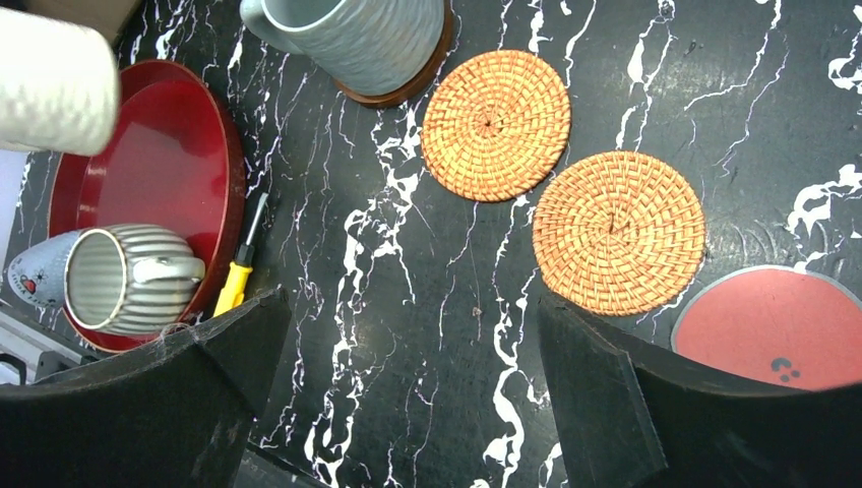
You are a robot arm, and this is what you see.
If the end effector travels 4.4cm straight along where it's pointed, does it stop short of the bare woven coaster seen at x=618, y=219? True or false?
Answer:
true
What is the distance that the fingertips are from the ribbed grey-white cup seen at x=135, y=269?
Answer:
30.7cm
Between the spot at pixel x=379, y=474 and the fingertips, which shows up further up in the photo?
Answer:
the fingertips
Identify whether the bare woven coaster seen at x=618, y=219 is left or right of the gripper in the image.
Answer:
right
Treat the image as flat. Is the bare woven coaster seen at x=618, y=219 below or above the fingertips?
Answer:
above
